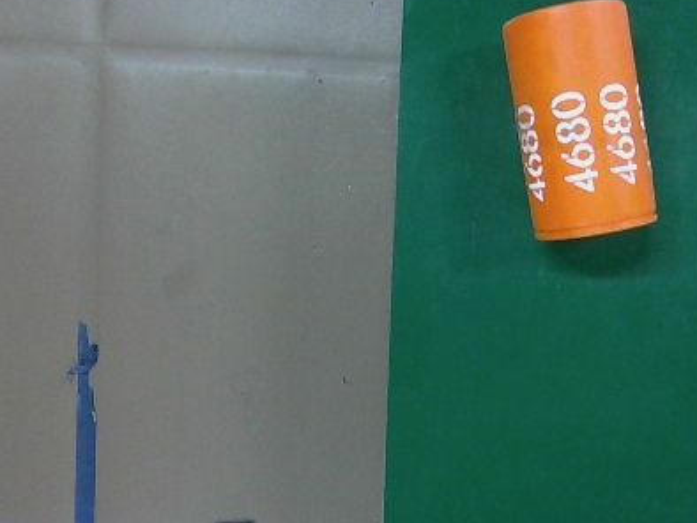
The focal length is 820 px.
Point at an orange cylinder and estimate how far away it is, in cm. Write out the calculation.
Location: (582, 135)
Endpoints: (561, 3), (597, 234)
Size in the image = sqrt((597 - 561)^2 + (234 - 3)^2) = 234 px
Physical size: about 8.3 cm
Distance = focal length * physical size / size in the image = 820 * 8.3 / 234 = 29.1 cm
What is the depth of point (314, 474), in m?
0.406
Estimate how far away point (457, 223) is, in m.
0.323
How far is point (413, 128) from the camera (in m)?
0.320
